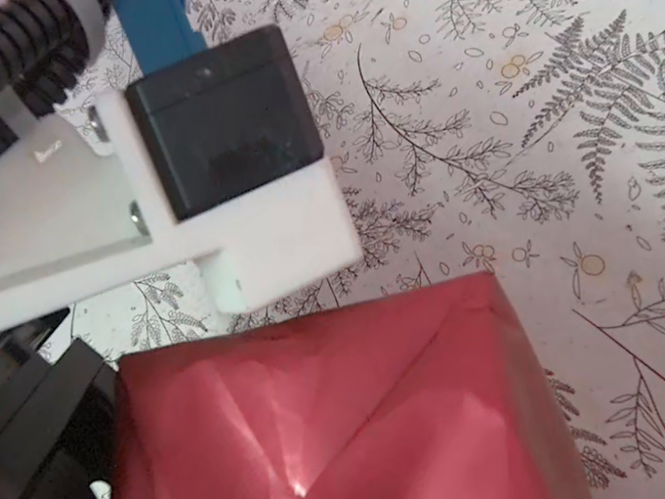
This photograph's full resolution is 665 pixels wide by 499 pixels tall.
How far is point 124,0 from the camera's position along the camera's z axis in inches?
4.83

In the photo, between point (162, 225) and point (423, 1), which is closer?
point (162, 225)

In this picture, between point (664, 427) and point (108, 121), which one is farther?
point (664, 427)

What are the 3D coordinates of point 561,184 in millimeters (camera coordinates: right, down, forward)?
(94, -25, 270)

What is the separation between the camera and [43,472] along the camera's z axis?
0.117 metres

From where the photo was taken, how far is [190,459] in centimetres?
11.5

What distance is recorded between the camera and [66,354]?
0.155 meters

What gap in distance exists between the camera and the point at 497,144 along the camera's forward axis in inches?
11.58

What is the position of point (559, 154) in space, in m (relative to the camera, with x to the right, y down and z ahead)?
(0.095, -0.037, 0.278)

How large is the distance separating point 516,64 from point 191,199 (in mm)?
235

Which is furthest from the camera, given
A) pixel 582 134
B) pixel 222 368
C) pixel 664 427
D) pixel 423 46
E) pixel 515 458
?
pixel 423 46

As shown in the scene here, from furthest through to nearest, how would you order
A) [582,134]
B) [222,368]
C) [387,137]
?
[387,137], [582,134], [222,368]

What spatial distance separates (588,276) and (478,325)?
0.152m

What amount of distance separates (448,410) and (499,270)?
16.6 cm

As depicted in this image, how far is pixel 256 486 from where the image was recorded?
0.112 m

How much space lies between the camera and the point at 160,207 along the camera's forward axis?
0.117 metres

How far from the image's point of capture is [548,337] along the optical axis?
0.242 meters

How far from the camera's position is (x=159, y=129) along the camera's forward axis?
0.383 ft

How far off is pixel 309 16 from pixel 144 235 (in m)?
0.308

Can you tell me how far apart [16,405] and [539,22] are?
283 millimetres

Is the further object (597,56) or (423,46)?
(423,46)

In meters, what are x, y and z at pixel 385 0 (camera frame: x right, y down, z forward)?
(0.030, -0.134, 0.378)

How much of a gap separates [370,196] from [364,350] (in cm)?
19.9
